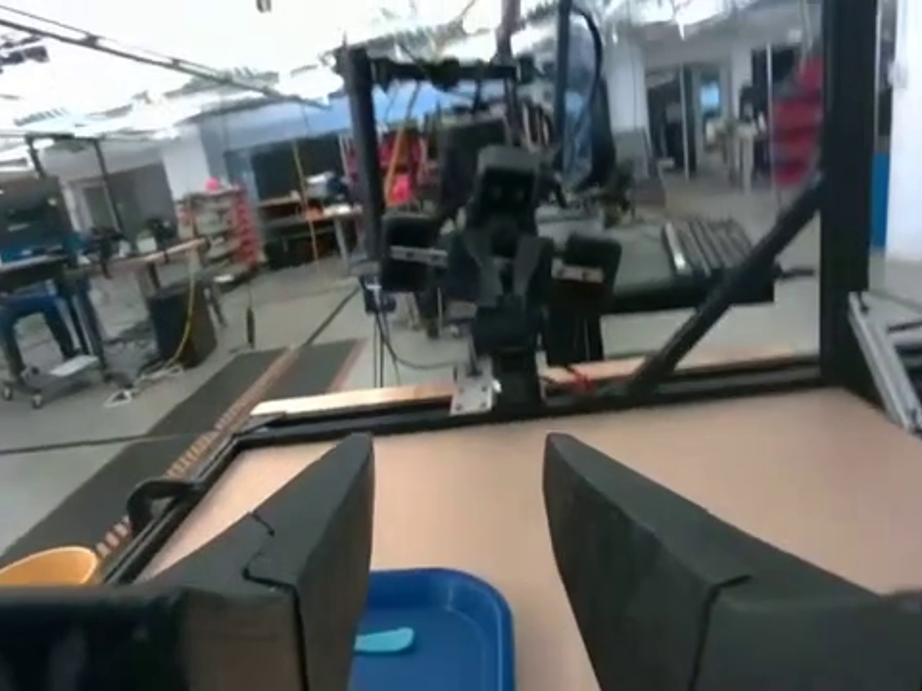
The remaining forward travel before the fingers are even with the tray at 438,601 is 28.0 cm.
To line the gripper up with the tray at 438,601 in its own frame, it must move 28.2 cm down.
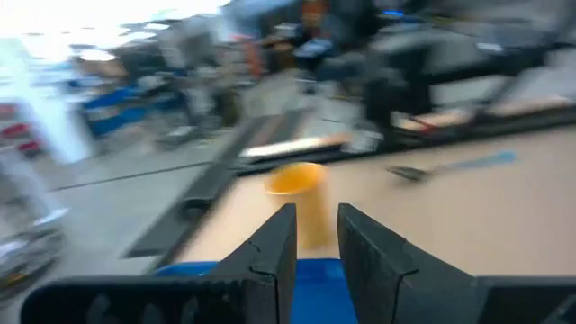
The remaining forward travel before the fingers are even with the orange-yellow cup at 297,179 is 30.8 cm.
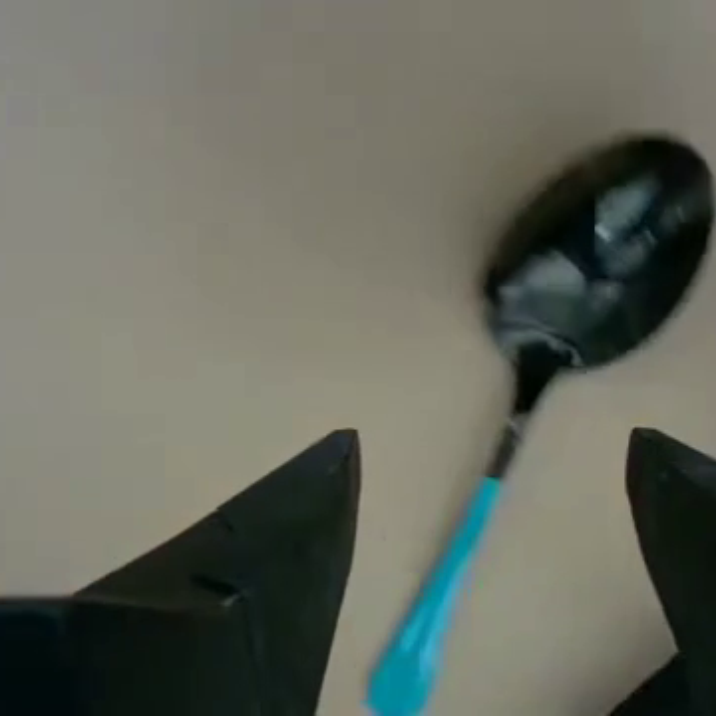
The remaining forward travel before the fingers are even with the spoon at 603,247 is 2.6 cm.
